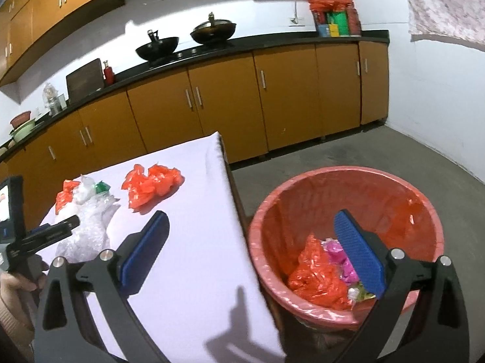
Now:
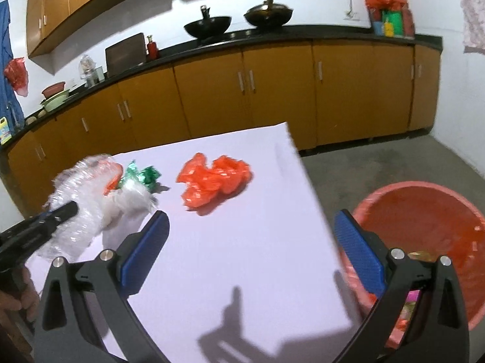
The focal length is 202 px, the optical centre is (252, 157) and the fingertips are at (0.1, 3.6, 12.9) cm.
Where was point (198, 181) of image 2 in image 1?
[136, 186]
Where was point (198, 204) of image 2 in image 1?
[137, 204]
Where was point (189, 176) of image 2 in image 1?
[129, 182]
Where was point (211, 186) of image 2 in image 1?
[147, 189]
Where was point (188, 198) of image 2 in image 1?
[130, 200]
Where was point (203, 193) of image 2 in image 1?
[140, 195]
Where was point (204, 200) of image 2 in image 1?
[142, 201]
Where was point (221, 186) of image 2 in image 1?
[155, 189]
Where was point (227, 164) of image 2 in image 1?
[158, 170]
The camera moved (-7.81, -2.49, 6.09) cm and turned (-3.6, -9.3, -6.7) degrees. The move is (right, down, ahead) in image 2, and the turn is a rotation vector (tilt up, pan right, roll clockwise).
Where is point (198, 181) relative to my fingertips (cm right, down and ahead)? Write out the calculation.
Same point in image 1: (136, 186)
Lens distortion: too large to triangulate
Depth by eye ~ 28.1 cm
Right of the camera ~ -7.7 cm
Down from the camera ~ 3.5 cm
From the fingertips = (right, down, depth) - fingertips = (-7.7, 3.5, 28.1) - (0.1, 3.6, 12.9) = (-7.8, -0.1, 15.2) cm
Would closing now pinch that exact spot? no
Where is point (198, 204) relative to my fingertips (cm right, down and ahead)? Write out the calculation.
Same point in image 1: (137, 204)
Lens distortion: too large to triangulate
Depth by eye ~ 27.5 cm
Right of the camera ~ -7.7 cm
Down from the camera ~ 6.7 cm
From the fingertips = (right, down, depth) - fingertips = (-7.7, 6.7, 27.5) - (0.1, 3.6, 12.9) = (-7.8, 3.1, 14.6) cm
Would closing now pinch that exact spot? no
